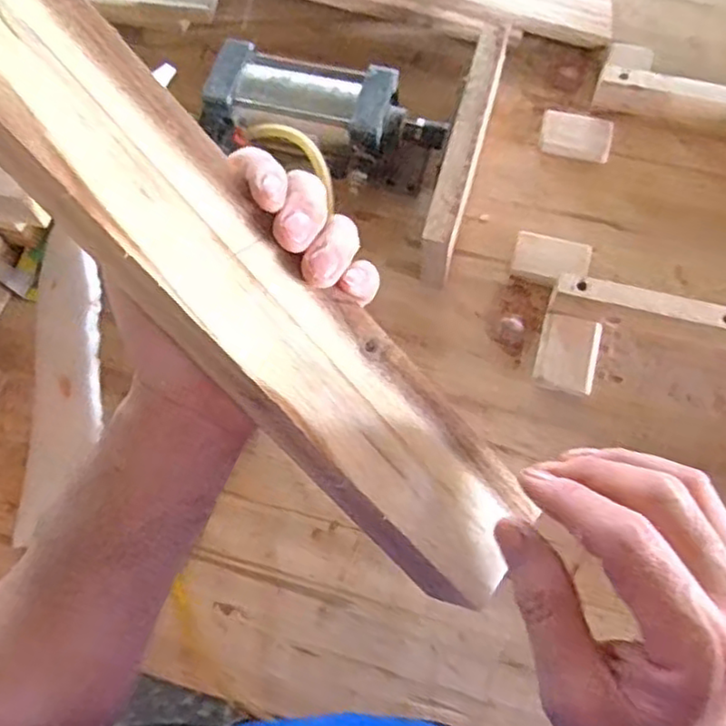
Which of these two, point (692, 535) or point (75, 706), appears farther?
point (75, 706)

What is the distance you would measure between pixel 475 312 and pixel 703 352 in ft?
0.669

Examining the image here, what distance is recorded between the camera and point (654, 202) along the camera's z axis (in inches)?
26.63

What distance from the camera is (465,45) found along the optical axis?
0.720 m

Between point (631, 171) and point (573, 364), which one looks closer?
point (573, 364)

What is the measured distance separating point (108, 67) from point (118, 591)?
230 millimetres

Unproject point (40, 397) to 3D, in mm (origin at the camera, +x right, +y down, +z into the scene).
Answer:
(-280, 30, 603)

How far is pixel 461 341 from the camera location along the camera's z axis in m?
0.626

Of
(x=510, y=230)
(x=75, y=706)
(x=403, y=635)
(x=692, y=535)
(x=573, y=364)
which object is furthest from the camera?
(x=510, y=230)

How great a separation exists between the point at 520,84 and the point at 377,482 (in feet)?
1.861

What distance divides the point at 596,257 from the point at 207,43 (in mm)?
474

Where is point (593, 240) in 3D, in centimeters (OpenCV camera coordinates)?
(22.6, -12.0, 67.0)

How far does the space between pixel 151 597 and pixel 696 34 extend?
802 millimetres

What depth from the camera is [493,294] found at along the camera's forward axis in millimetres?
644

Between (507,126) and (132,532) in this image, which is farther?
(507,126)

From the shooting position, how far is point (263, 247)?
0.965 ft

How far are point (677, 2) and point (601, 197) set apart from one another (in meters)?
0.287

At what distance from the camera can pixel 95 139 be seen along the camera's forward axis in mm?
264

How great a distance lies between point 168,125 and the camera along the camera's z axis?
0.283 metres

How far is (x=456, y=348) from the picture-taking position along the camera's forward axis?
624 mm

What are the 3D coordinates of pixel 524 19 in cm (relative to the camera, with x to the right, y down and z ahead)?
(17.2, -36.4, 72.1)

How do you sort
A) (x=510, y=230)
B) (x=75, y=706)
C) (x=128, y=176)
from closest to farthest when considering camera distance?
(x=128, y=176), (x=75, y=706), (x=510, y=230)

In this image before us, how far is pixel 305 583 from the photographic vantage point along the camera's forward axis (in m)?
0.555
